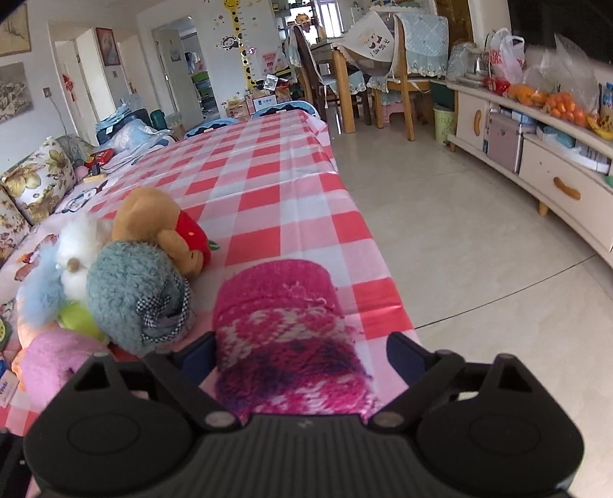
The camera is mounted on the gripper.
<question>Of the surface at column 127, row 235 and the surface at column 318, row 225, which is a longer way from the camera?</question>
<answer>the surface at column 318, row 225</answer>
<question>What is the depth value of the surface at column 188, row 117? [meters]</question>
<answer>3.65 m</answer>
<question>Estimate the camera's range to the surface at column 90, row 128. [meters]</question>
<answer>1.87 m</answer>
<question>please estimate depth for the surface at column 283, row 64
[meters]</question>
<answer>3.05 m</answer>
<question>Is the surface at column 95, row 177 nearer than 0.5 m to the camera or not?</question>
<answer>no</answer>
